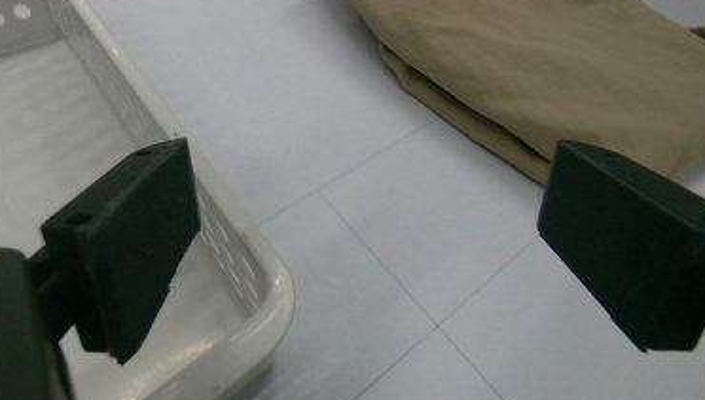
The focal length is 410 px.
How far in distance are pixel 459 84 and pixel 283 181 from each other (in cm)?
11.5

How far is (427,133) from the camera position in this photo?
0.836 ft

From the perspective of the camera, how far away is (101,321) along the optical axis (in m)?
0.07

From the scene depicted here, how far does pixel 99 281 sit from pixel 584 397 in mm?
193

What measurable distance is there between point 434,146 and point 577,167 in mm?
164

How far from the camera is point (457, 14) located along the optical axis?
9.56 inches

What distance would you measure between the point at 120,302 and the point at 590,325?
7.95 inches

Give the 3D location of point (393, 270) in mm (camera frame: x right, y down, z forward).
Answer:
(20, 34, 201)

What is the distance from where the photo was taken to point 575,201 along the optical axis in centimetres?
8.8

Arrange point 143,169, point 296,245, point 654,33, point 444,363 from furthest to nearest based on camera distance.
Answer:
1. point 654,33
2. point 296,245
3. point 444,363
4. point 143,169

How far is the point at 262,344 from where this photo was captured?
99 mm

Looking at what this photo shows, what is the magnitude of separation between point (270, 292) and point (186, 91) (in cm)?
19.2

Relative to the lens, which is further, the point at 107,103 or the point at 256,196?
the point at 107,103

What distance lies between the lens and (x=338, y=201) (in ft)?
0.72

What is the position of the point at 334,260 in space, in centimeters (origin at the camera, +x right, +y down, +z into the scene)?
(-0.9, 3.0, 20.1)

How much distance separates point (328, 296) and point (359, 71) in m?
0.16

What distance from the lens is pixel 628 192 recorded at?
0.244ft

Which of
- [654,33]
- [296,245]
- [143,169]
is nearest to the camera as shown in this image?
[143,169]

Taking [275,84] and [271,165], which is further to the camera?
[275,84]

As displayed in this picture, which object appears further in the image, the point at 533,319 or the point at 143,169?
the point at 533,319

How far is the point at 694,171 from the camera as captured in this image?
0.26m

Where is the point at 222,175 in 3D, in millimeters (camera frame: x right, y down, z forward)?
(-71, -13, 222)

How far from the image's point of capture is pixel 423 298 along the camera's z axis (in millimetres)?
195
